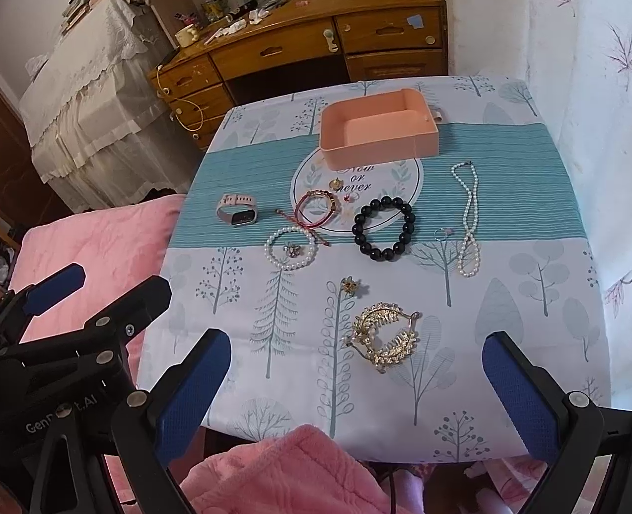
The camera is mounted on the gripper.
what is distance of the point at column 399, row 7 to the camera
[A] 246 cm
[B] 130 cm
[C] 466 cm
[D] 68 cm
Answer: D
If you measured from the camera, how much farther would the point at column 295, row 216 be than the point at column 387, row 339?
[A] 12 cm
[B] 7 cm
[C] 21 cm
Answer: A
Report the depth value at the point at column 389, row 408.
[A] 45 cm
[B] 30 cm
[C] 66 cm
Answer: B
